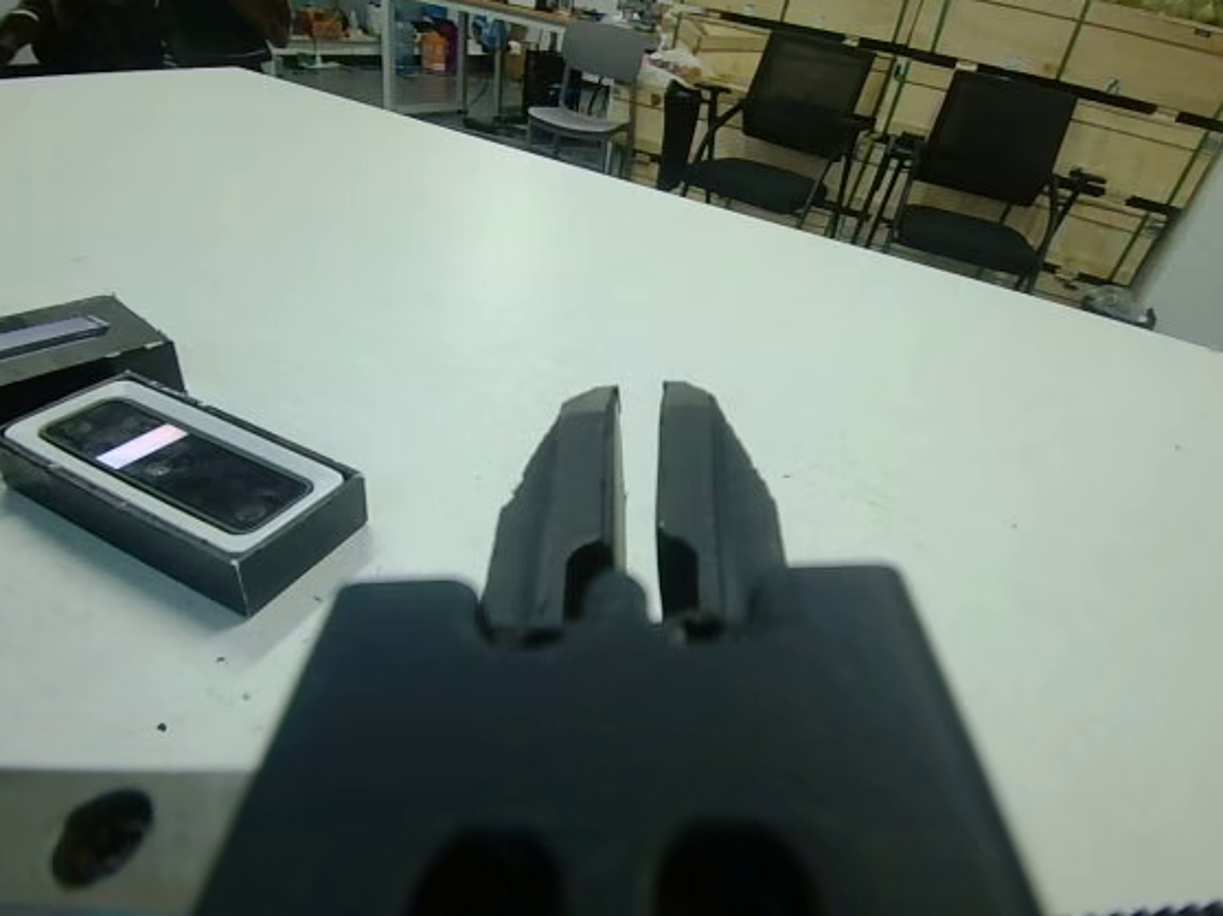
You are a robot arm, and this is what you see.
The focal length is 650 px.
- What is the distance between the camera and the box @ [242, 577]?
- 6.9 in
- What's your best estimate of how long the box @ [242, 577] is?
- 4.2 in
